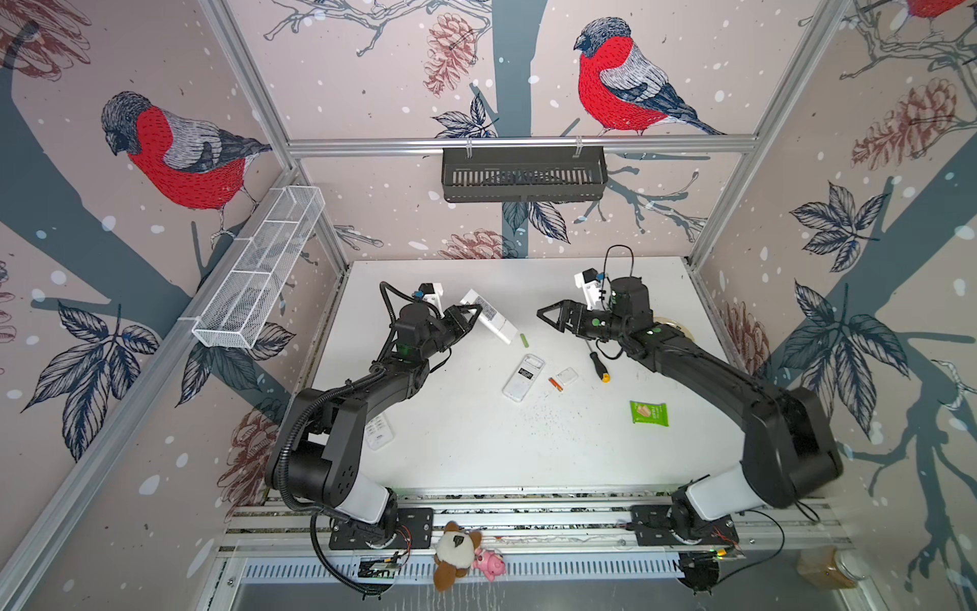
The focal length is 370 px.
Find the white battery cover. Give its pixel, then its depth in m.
(568, 375), 0.960 m
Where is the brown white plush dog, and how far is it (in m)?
(456, 548), 0.691 m
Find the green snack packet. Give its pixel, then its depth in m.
(641, 413), 0.889 m
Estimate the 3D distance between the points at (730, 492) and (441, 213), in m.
0.951
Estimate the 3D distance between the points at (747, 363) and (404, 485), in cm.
94.5
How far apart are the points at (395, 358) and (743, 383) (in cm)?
58.1
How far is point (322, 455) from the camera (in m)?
0.458
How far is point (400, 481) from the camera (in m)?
0.808
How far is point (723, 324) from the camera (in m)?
1.121
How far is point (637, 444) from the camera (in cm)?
87.5
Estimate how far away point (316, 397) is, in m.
0.460
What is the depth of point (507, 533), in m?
0.748
